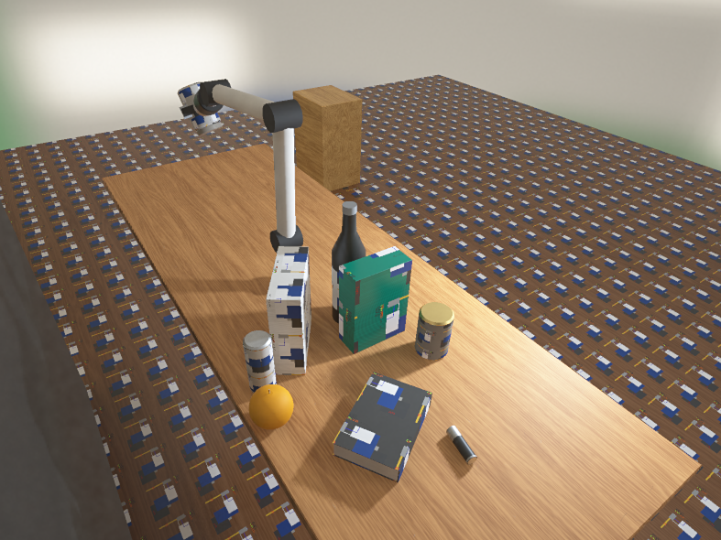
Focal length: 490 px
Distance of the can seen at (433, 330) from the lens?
39.9 in or so.
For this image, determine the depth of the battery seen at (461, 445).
34.5 in, roughly.
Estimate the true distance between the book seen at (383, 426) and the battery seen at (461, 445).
approx 5.6 in
